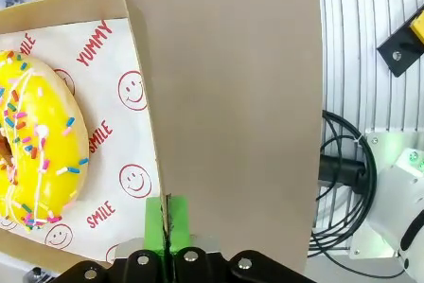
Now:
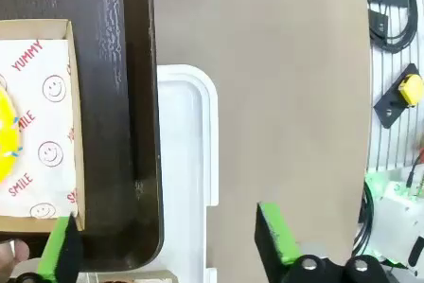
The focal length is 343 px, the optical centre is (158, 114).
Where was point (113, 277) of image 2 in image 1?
hidden
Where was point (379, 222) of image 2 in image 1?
[382, 196]
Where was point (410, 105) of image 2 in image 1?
out of view
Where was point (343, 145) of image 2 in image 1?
[282, 67]
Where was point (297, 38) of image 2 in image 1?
out of view
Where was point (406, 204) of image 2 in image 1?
[416, 176]
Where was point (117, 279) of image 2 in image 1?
hidden
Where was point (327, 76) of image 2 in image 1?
out of view
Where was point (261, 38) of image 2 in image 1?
out of view
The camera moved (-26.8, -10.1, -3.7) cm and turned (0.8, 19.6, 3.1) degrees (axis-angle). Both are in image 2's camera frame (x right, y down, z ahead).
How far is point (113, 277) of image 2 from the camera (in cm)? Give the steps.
In image 1: hidden, so can't triangulate
Depth ~ 43.3 cm
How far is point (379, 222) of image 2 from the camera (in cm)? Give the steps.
In image 1: (382, 196)
Lens distortion: too large to triangulate
Depth ~ 58.2 cm
